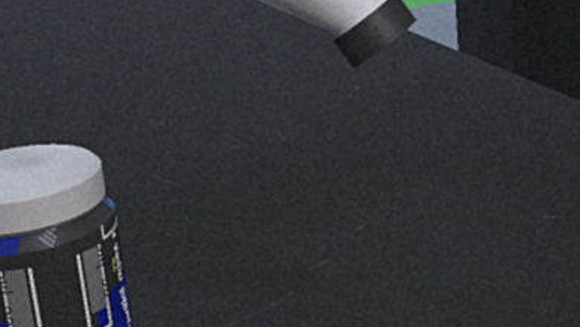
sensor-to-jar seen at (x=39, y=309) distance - 41.3 cm
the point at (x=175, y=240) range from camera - 65.5 cm
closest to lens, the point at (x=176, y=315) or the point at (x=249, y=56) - the point at (x=176, y=315)
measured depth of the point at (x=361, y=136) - 80.0 cm
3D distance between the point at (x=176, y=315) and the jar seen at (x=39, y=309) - 15.7 cm
